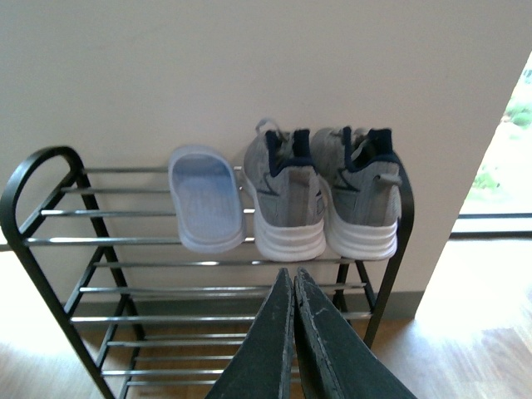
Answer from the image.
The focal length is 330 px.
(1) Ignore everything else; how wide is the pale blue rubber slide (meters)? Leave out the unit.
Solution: 0.085
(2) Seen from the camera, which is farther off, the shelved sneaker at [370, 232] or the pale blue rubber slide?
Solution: pale blue rubber slide
